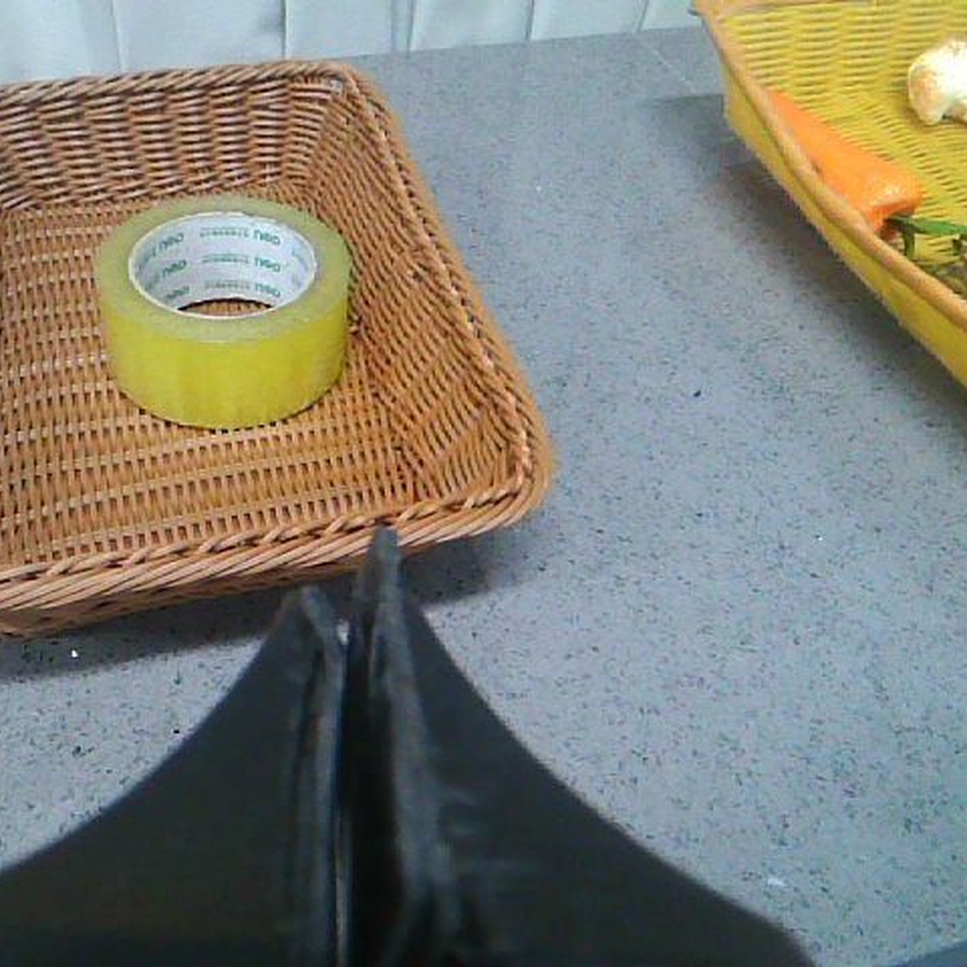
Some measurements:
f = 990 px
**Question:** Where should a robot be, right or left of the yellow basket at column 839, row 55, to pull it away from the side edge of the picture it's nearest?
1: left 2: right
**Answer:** 1

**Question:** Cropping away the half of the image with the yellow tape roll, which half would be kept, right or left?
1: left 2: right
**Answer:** 2

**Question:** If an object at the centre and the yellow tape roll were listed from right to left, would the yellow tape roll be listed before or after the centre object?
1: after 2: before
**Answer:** 1

